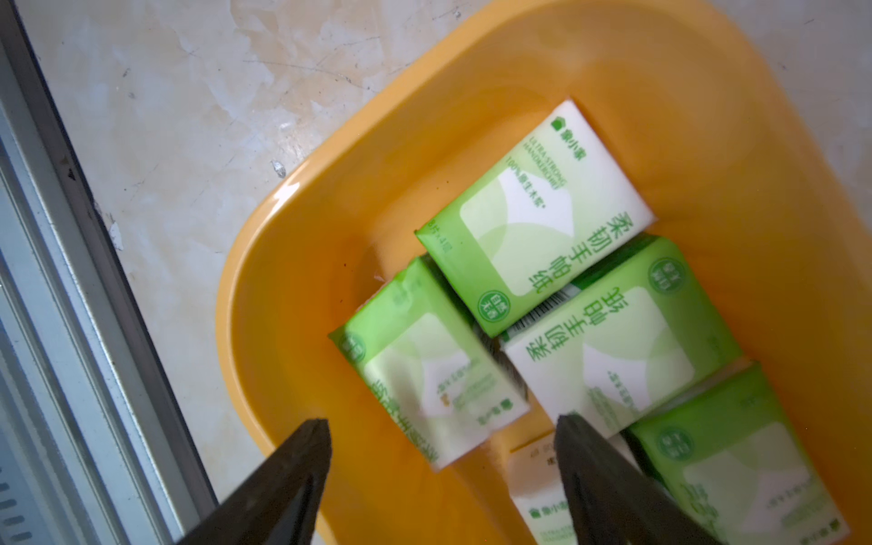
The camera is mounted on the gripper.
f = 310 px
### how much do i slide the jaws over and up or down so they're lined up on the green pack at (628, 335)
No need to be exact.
Right 7 cm, up 2 cm

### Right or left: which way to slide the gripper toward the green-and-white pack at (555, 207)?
Right

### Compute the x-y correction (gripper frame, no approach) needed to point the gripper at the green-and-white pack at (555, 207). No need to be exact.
Right 4 cm, up 6 cm

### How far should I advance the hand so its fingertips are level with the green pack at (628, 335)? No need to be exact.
Approximately 3 cm

